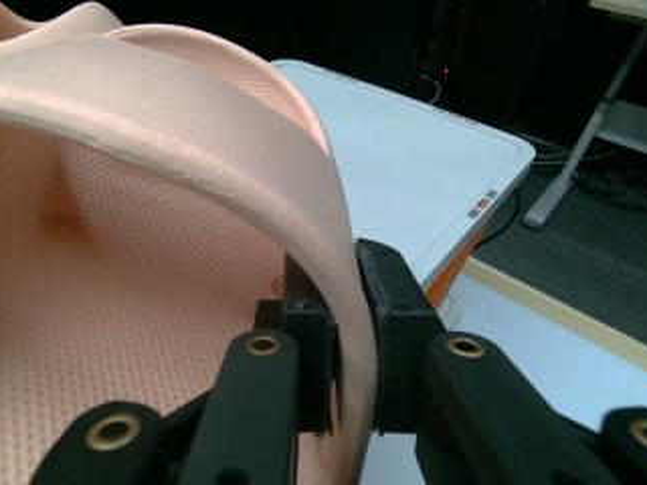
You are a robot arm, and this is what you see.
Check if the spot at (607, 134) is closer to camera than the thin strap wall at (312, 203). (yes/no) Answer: no
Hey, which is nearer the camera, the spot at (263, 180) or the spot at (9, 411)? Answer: the spot at (263, 180)
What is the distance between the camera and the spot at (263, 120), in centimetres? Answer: approx. 8.4 centimetres
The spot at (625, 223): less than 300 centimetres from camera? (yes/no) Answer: yes
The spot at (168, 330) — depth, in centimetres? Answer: approx. 15.9 centimetres
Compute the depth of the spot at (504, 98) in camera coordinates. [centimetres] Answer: approx. 154.1 centimetres
